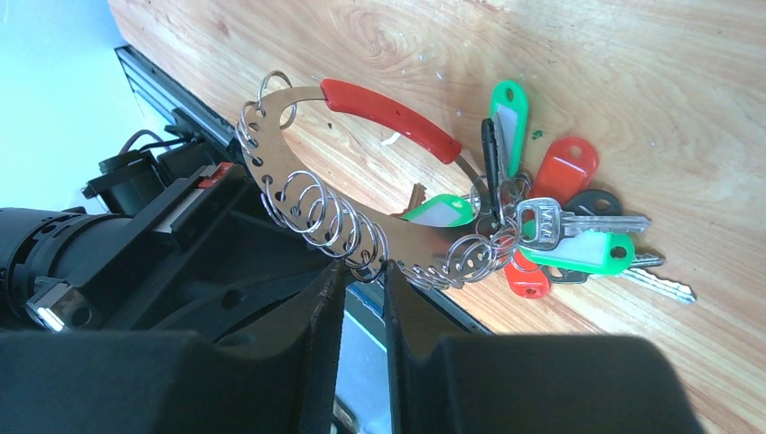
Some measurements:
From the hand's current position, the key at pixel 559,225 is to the right.
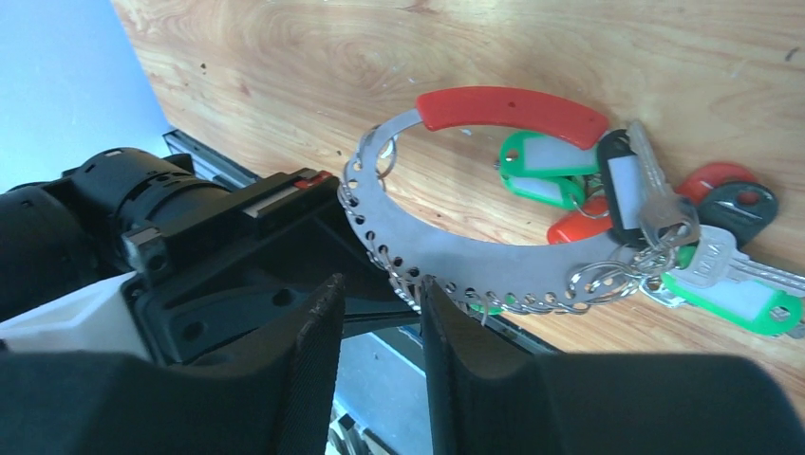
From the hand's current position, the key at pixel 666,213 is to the right.
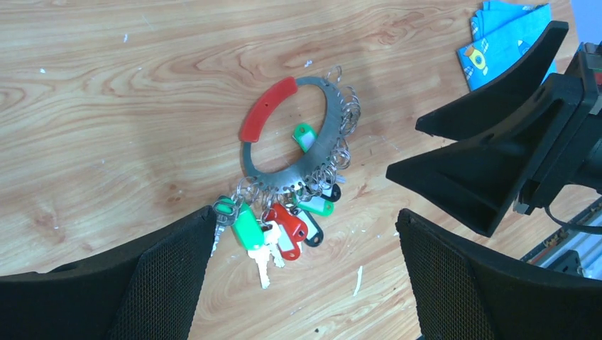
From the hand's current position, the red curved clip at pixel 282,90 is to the left.
